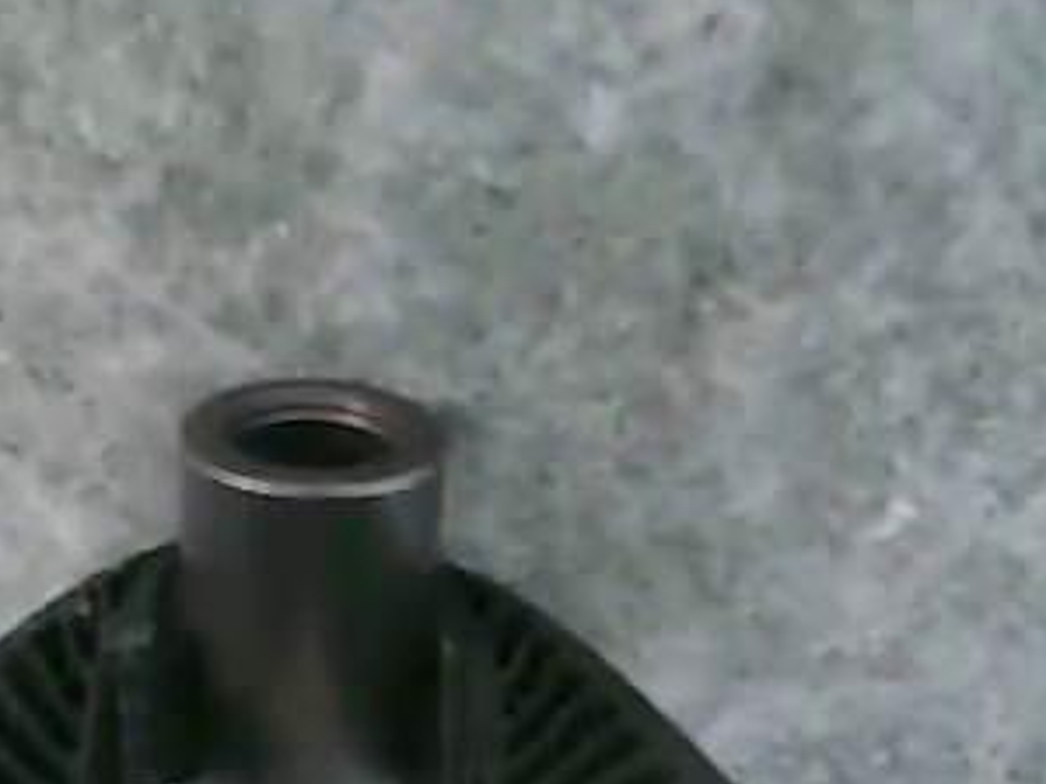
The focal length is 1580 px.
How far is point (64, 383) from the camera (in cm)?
12.0
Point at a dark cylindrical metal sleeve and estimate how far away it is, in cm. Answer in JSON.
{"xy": [306, 474], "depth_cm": 10.6}
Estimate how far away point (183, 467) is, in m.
0.109
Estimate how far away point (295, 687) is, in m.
0.110
